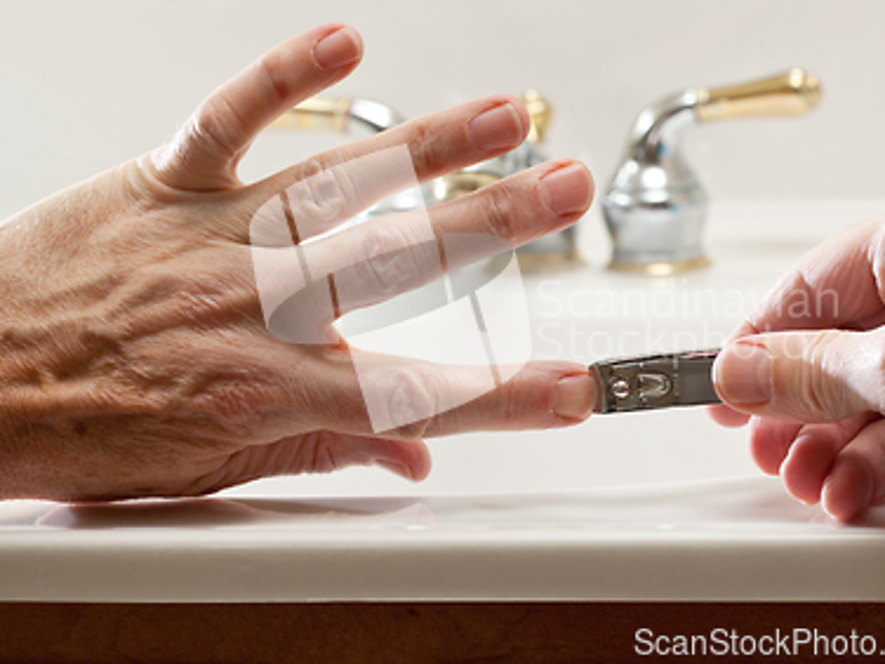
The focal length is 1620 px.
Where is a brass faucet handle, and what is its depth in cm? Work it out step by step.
Position in the image: (761, 97)
Opposite edges: (697, 107), (820, 88)
Apparent size = √((820 - 697)² + (107 - 88)²) = 124 px
Real size ≈ 4.9 cm
Distance from the camera = focal length × real size / apparent size = 1620 × 4.9 / 124 = 64.0 cm
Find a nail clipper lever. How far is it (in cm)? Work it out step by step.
Position in the image: (653, 382)
Opposite edges: (594, 389), (712, 375)
Apparent size = √((712 - 594)² + (389 - 375)²) = 119 px
Real size ≈ 3.2 cm
Distance from the camera = focal length × real size / apparent size = 1620 × 3.2 / 119 = 43.6 cm
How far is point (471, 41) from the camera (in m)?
0.727
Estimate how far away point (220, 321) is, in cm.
44.3
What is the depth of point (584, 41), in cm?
72.3
